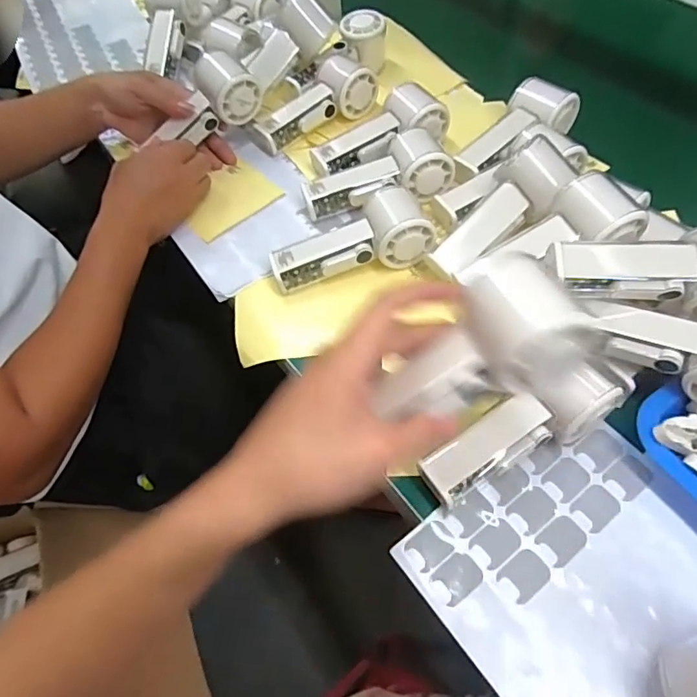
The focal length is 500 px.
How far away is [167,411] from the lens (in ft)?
2.043

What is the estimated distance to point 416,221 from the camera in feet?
1.484

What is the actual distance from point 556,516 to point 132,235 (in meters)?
0.435

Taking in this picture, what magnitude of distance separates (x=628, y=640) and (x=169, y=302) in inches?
21.72

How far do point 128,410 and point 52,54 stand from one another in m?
0.560

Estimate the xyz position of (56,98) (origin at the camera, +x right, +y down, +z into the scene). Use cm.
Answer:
(-31.8, -27.2, 54.6)

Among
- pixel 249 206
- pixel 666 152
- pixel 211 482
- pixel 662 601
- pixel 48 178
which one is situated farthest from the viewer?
pixel 48 178

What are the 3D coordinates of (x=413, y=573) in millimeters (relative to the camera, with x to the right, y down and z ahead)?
(45, 155, 347)

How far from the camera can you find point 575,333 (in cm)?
24.2

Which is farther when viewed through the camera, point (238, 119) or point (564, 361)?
point (238, 119)

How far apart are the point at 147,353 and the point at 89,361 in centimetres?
17.4

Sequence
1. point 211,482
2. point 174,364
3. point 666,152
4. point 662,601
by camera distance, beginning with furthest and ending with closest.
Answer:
point 666,152
point 174,364
point 662,601
point 211,482

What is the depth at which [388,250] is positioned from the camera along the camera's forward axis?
0.460m

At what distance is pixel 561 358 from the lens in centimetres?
24.5

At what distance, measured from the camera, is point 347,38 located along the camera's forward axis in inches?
24.50

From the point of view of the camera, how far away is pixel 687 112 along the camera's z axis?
0.794m

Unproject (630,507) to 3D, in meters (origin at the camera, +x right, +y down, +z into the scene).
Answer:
(0.203, 0.114, 0.361)

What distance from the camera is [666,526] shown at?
0.355 metres

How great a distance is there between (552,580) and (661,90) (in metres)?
0.821

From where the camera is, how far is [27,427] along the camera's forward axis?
378mm

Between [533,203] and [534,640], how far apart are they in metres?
0.350

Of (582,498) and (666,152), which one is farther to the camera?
(666,152)
